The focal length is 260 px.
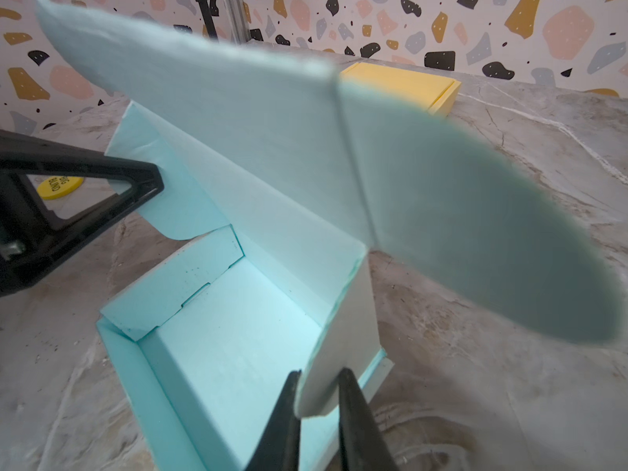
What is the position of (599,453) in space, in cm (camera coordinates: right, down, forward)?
(15.0, 10.6, 13.6)

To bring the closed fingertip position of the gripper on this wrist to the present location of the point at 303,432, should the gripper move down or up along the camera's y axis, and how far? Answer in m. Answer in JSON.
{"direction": "down", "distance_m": 0.055}

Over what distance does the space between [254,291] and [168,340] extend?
0.068 m

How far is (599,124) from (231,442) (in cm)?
49.6

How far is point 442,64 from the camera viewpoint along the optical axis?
487 millimetres

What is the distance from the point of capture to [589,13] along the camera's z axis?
34.6 cm

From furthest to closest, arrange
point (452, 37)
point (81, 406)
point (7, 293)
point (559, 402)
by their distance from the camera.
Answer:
1. point (452, 37)
2. point (81, 406)
3. point (559, 402)
4. point (7, 293)

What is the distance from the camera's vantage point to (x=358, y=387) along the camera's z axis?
0.270 ft

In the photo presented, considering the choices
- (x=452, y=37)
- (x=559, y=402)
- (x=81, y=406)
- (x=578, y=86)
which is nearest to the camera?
(x=559, y=402)

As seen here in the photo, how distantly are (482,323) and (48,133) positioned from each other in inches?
25.88

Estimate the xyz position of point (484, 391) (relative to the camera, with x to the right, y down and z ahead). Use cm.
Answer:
(10.3, 8.8, 15.8)

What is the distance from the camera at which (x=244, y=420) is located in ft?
0.545

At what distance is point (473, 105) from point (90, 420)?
0.513m

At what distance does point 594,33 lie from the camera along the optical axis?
1.156 feet

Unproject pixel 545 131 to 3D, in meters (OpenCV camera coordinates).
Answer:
(0.287, -0.121, 0.319)

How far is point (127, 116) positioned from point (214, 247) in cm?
9.6

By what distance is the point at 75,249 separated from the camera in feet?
0.466

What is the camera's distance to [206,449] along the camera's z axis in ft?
0.519

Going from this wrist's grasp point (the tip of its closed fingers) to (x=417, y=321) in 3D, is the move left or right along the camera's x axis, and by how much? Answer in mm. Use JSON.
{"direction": "right", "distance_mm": 73}

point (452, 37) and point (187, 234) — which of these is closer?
point (187, 234)

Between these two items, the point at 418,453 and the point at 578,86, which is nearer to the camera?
the point at 418,453

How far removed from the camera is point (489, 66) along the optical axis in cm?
44.4

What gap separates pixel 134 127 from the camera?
0.140 meters

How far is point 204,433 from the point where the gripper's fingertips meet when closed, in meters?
0.114

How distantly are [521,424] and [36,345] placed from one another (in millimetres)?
336

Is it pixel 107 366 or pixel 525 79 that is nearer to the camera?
pixel 107 366

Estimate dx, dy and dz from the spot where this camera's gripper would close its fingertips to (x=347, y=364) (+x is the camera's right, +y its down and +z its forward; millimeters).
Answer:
(10, -8, -3)
